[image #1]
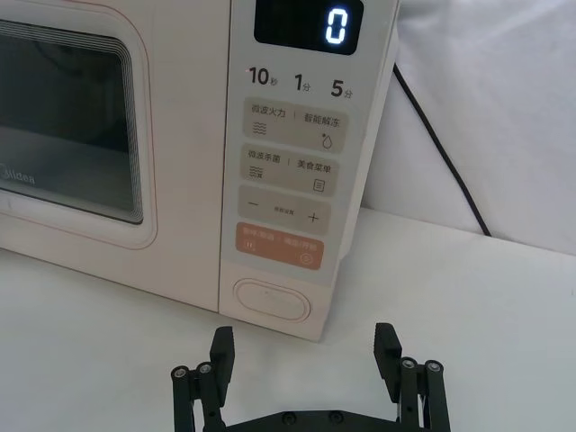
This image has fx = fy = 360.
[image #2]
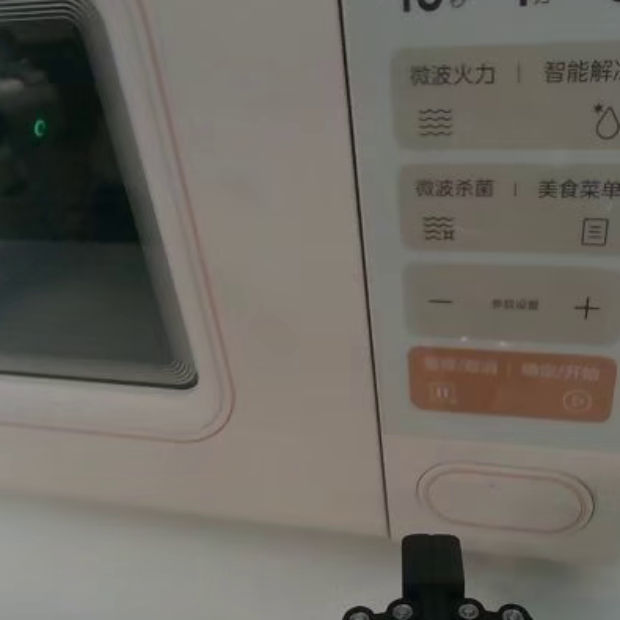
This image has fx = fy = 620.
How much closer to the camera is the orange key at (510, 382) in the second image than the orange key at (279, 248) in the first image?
2.1 inches
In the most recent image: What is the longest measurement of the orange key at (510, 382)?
~2.3 inches
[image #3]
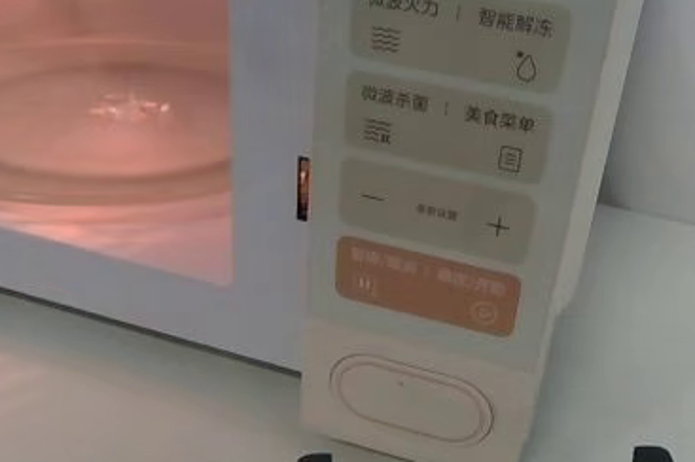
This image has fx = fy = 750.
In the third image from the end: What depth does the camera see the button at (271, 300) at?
~10.0 inches
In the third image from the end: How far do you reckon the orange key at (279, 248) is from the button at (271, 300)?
~1.8 inches
